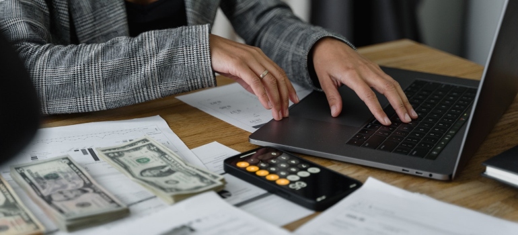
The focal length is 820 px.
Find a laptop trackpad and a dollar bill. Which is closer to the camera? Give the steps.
Laptop trackpad: at (323, 109), depth ≈ 103.4 cm
Dollar bill: at (160, 169), depth ≈ 85.4 cm
Comparison: 85.4 < 103.4
Closer to the camera: dollar bill
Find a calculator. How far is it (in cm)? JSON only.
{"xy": [290, 176], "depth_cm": 84.0}
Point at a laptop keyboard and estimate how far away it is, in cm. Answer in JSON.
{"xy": [426, 127], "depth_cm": 95.5}
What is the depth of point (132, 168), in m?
0.86
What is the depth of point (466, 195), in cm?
82.8
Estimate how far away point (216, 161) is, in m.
0.90
